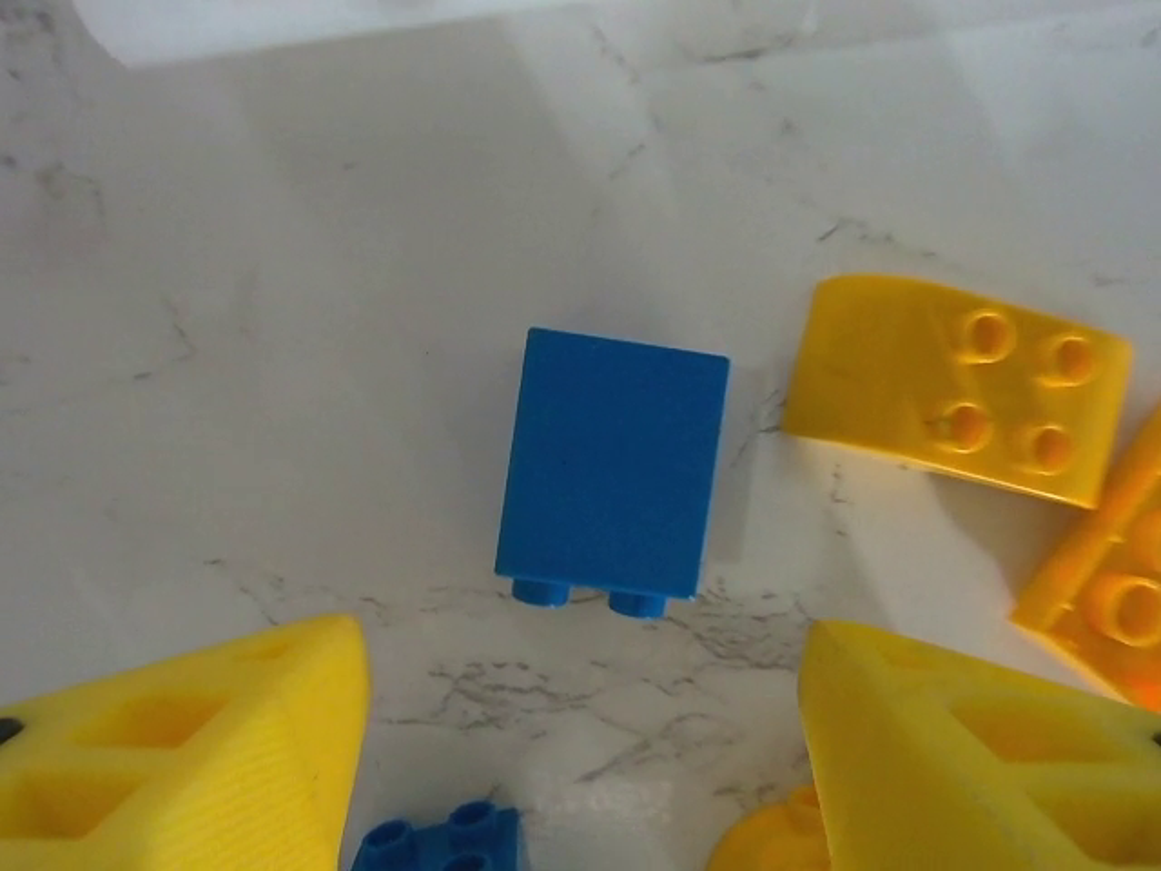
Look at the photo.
Were the curved yellow brick at x=956, y=385 swapped with the blue brick at x=615, y=469, would the curved yellow brick at x=956, y=385 move toward the right side of the frame?
A) yes B) no
B)
Which side edge of the image is the blue brick at x=615, y=469 not nearer to than the curved yellow brick at x=956, y=385, right or left?
A) right B) left
A)
